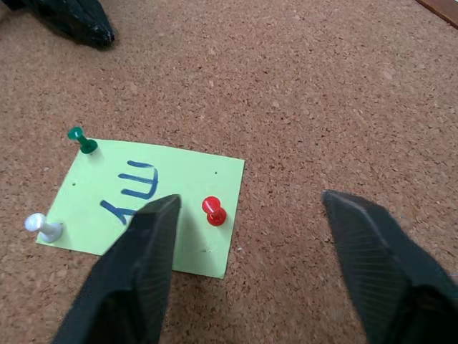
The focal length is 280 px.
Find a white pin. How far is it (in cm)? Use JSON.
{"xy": [36, 222], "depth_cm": 9.9}
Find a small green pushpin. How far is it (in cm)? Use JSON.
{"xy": [89, 146], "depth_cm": 12.7}
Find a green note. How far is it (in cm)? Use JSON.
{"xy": [110, 182], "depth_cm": 11.9}
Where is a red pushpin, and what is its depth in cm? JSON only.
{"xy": [217, 215], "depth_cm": 10.6}
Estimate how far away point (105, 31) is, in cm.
15.6
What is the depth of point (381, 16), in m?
0.173
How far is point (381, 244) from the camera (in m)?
0.070
